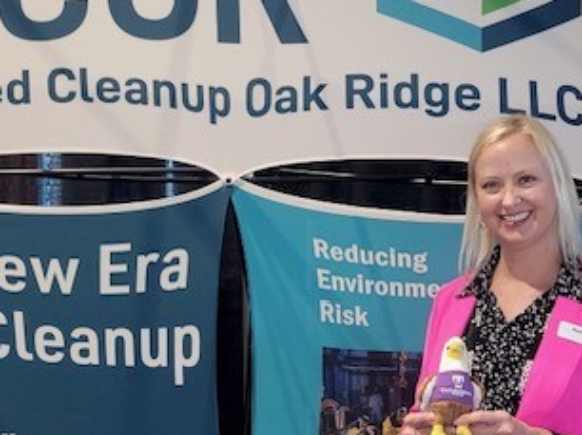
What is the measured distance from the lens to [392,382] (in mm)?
2597

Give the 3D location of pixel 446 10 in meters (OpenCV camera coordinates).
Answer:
(0.40, -0.54, 2.51)

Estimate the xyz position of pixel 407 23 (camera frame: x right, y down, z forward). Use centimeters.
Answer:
(31, -51, 254)

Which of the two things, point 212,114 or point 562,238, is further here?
point 212,114

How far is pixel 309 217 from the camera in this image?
103 inches

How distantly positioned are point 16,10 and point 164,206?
0.68m

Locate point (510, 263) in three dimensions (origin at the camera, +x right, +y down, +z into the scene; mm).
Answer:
(418, 87, 1826)

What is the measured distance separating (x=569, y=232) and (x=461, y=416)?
0.40 meters

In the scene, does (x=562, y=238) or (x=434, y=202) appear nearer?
(x=562, y=238)

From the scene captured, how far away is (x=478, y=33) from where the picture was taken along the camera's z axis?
8.18 feet

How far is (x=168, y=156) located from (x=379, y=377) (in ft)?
2.71

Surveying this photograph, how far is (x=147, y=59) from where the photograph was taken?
2683mm

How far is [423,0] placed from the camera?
252 cm

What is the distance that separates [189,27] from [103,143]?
395 millimetres

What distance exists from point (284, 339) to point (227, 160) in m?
0.51

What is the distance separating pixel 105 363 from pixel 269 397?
471 mm

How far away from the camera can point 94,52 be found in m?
2.71

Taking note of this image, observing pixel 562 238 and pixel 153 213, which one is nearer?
pixel 562 238

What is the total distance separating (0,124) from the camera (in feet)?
9.16

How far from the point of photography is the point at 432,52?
2.52 metres

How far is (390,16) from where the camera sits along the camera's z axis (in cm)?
255
